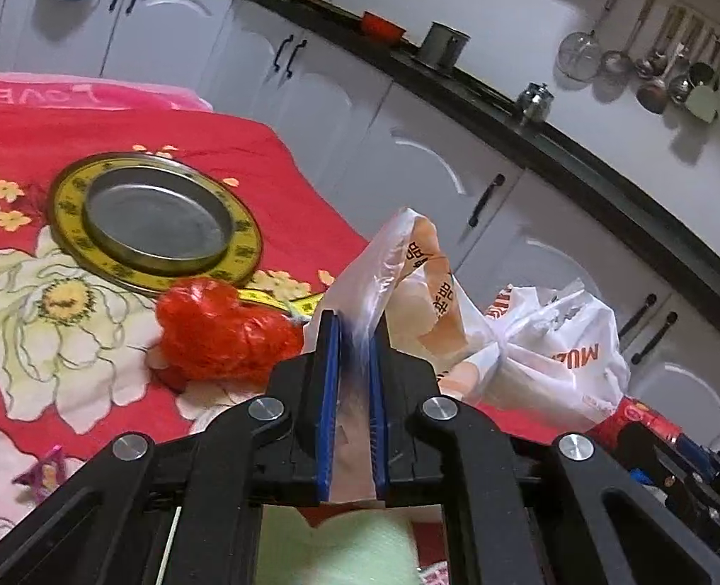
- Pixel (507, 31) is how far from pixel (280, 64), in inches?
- Estimated: 31.0 inches.
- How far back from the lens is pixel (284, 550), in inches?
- Roughly 7.0 inches.
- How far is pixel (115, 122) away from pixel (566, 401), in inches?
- Around 20.0 inches.
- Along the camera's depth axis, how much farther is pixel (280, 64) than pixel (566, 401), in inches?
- Pixel (280, 64) is 39.9 inches farther back.
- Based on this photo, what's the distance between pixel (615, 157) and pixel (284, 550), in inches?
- 53.7 inches or so.
